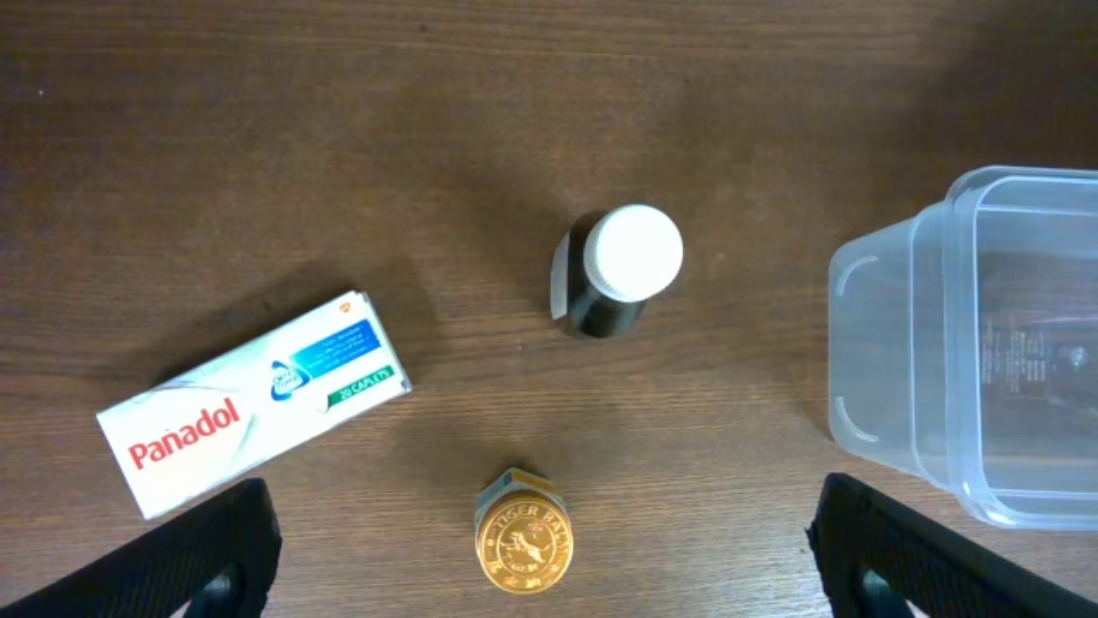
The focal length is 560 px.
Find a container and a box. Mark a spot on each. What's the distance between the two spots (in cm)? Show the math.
Container: at (963, 309), depth ≈ 21.0 cm
Box: at (306, 376), depth ≈ 24.2 cm
Offset across the image ≈ 26.5 cm
Depth offset = 24.2 - 21.0 = 3.2 cm
Straight-line distance = √(offset across the image² + depth offset²) = √(26.5² + 3.2²) = 26.7 cm
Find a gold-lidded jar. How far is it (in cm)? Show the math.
Position in the image: (524, 526)
Edges: (476, 530), (570, 530)
Span in pixels = 570 - 476 = 94 px
Real span ≈ 3.8 cm
Depth = focal length × real span / span in pixels = 560 × 3.8 / 94 = 22.6 cm
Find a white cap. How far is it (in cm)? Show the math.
Position in the image: (635, 241)
Edges: (597, 289), (668, 218)
Span in pixels = √((668 - 597)² + (289 - 218)²) = 100 px
Real span ≈ 3.2 cm
Depth = focal length × real span / span in pixels = 560 × 3.2 / 100 = 17.9 cm
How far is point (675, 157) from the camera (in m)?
0.30
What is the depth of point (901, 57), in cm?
32.2
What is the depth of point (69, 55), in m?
0.27
